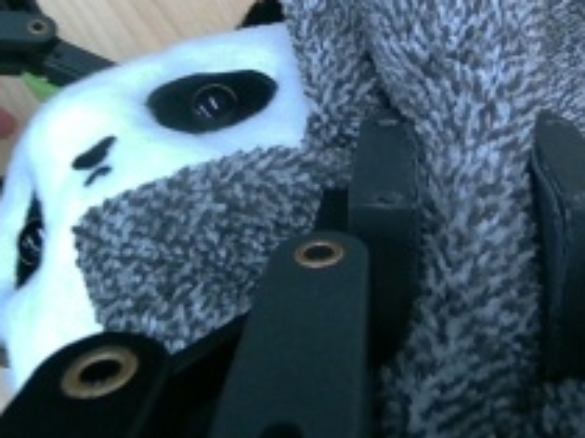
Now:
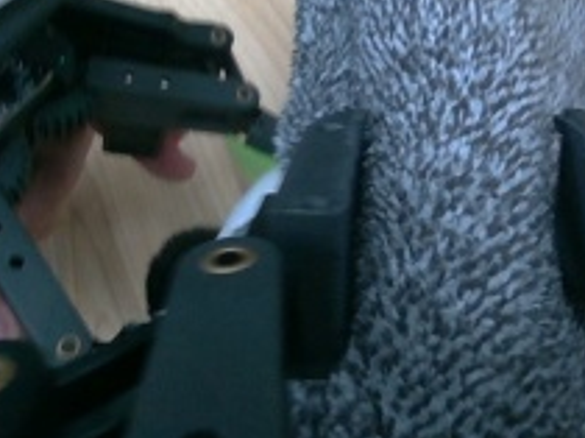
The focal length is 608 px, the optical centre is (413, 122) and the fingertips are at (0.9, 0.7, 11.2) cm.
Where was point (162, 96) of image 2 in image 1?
out of view
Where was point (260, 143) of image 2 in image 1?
[57, 76]
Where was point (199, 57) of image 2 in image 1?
out of view
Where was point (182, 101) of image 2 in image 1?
out of view
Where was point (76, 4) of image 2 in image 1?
out of view
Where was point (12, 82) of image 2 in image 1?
out of view
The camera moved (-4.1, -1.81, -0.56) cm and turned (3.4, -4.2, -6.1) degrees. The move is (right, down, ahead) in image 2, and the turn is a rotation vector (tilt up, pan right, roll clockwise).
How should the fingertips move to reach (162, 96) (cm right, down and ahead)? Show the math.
In image 1: out of view, so can't triangulate
Depth ≈ 17.3 cm
Right of the camera = (x - centre x) × depth / focal length = (162 - 413) × 17.3 / 608 = -7.1 cm
Down from the camera = (y - centre y) × depth / focal length = (96 - 122) × 17.3 / 608 = -0.7 cm
From the fingertips = (right, down, depth) - fingertips = (-7.1, -0.7, 17.3) - (0.9, 0.7, 11.2) = (-8.0, -1.4, 6.1) cm
Would closing now pinch that exact spot? no
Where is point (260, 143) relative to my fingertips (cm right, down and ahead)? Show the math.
In image 1: (57, 76)
Lens distortion: small
Without the rotation = (57, 76) rotated by (-3.4, 4.2, 6.1) degrees = (120, 80)
Parallax in x = 120 - 260 = -140 px
Pixels from centre = 120 - 413 = -293 px
Depth = (focal length × move right - pixels from centre × move ahead) / parallax = (608 × (-4.1) - (-293) × (-0.56)) / (-140) = (-2492.8 - 164.08) / (-140) = -2656.88 / (-140) = 19.0 cm
Right of the camera = (x - centre x) × depth / focal length = (260 - 413) × 19.0 / 608 = -4.8 cm
Down from the camera = (y - centre y) × depth / focal length = (143 - 122) × 19.0 / 608 = 0.7 cm
From the fingertips = (right, down, depth) - fingertips = (-4.8, 0.7, 19.0) - (0.9, 0.7, 11.2) = (-5.7, 0.0, 7.8) cm
Would closing now pinch that exact spot? no
